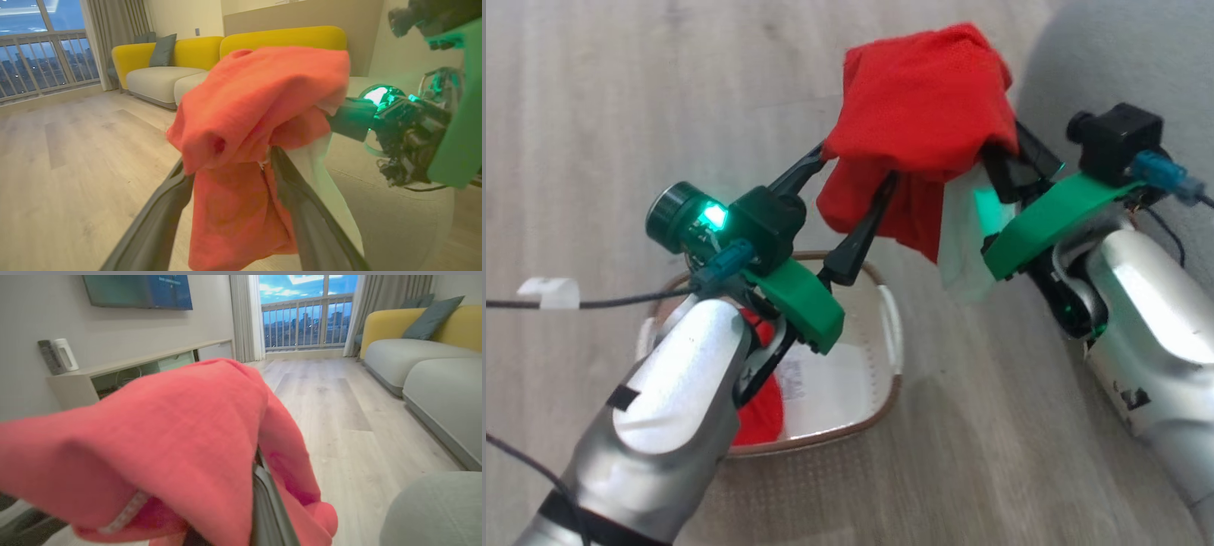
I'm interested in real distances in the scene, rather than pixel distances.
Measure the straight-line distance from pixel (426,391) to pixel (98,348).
~2.19 meters.
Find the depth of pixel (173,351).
~1.63 meters.
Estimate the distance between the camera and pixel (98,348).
~1.35 meters.
